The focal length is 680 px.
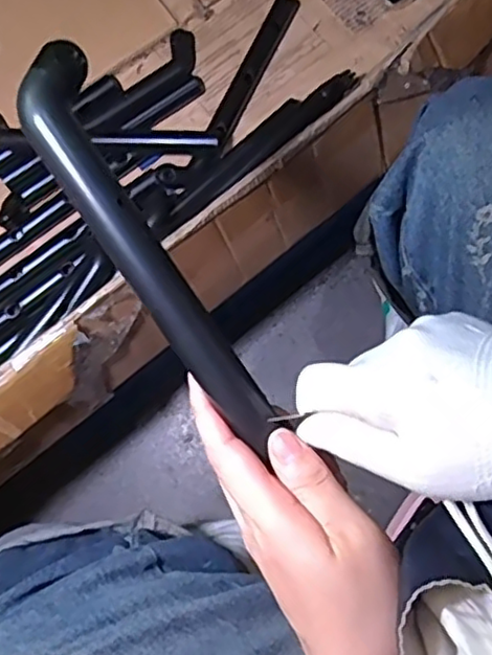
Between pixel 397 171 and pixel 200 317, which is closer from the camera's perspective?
pixel 200 317

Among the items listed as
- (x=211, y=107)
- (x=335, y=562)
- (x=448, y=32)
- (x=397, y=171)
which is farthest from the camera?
(x=211, y=107)

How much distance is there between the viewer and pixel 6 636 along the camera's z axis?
16.96 inches

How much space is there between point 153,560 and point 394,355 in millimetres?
298

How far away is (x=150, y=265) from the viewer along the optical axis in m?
0.312

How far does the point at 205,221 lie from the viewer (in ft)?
1.838

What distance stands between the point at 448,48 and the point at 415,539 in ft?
1.471

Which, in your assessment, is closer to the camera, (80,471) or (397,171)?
(397,171)

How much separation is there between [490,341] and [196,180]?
44.5 cm

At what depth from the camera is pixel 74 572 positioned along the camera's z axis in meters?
0.482

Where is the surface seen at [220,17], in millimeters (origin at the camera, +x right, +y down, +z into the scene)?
(-27, -334, 723)

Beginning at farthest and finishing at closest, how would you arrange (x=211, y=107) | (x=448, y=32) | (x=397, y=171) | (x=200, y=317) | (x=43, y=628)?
(x=211, y=107)
(x=448, y=32)
(x=397, y=171)
(x=43, y=628)
(x=200, y=317)

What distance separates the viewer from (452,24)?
1.849 feet

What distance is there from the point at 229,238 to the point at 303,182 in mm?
84

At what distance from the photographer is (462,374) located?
286 mm

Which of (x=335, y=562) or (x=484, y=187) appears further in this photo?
(x=484, y=187)

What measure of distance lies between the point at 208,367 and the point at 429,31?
40.0 cm

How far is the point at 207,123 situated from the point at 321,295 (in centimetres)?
30.1

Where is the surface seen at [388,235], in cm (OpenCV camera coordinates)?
(11.6, -7.4, 54.2)

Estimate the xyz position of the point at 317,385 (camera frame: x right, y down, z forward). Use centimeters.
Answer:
(3.4, 2.7, 32.1)

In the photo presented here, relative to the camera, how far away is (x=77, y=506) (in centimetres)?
87.2

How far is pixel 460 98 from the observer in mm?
463

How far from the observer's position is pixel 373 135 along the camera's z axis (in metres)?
0.655
